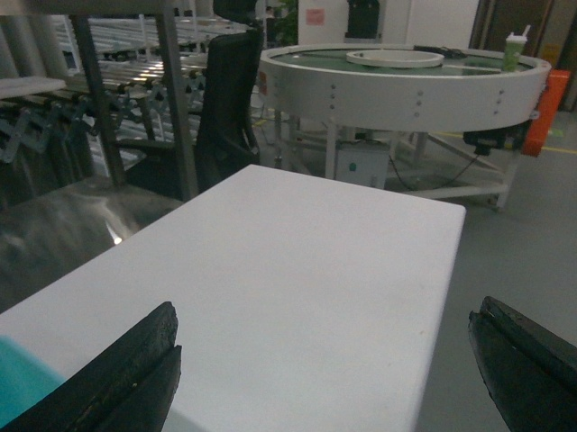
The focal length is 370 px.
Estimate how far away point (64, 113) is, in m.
1.406
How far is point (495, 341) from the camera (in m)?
0.093
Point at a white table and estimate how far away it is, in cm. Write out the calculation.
Pixel: (297, 269)
Endpoints: (73, 271), (436, 342)
Span in the image = √((436 - 73)² + (342 - 271)²) = 370 px
Physical span ≈ 49.5 cm
Depth = focal length × physical span / span in the image = 370 × 49.5 / 370 = 49.5 cm
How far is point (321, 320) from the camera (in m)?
0.445
